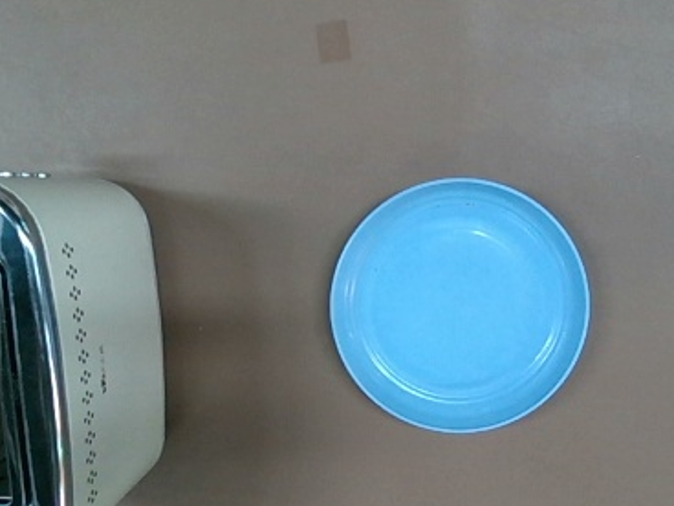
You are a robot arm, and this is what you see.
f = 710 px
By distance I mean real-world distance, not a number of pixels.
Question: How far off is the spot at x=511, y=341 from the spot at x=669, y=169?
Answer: Estimated: 0.180 m.

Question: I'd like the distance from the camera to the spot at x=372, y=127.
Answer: 0.559 m from the camera.

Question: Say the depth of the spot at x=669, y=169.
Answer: Roughly 0.535 m from the viewpoint.

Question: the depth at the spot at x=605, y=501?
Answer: The spot at x=605, y=501 sits about 0.563 m away.

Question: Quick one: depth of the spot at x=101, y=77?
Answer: That's 0.582 m.

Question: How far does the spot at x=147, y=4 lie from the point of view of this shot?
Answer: Roughly 0.572 m from the viewpoint.

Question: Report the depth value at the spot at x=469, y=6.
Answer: The camera is 0.543 m from the spot at x=469, y=6.

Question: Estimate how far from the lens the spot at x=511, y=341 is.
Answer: Around 0.551 m.

